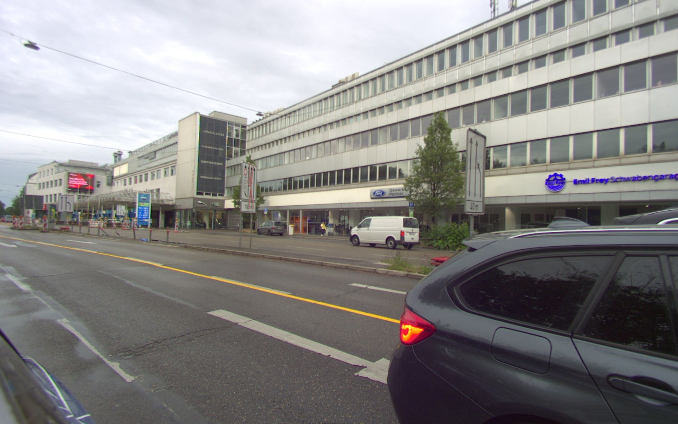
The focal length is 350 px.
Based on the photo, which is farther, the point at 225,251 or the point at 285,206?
the point at 285,206

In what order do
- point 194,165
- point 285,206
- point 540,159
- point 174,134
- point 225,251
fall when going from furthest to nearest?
1. point 174,134
2. point 194,165
3. point 285,206
4. point 540,159
5. point 225,251

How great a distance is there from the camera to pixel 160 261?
1204 cm

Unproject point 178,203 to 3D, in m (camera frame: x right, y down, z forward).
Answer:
(-27.67, -1.23, 62.66)

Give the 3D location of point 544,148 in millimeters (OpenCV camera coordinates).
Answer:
(14760, -4222, 24644)

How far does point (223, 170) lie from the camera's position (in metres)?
61.9

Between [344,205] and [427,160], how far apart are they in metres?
13.9

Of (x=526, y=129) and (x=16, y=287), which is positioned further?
(x=526, y=129)

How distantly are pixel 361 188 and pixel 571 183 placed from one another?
59.7 feet

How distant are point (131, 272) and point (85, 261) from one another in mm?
3733

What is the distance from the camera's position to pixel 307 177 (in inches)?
1827

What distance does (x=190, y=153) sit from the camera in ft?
197

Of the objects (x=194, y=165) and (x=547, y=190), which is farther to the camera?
(x=194, y=165)

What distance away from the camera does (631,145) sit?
23261 millimetres

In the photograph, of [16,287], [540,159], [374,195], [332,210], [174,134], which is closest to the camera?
[16,287]

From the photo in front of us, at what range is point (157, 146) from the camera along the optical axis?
74.1 m

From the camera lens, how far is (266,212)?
47.2 meters

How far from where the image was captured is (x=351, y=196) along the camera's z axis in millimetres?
36576

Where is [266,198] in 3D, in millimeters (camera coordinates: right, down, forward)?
(-9604, -1712, 50348)

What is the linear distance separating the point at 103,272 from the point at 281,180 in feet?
127

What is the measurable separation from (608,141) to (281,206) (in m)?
35.0

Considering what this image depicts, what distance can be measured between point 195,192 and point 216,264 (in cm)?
5116

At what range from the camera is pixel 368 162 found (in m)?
34.9
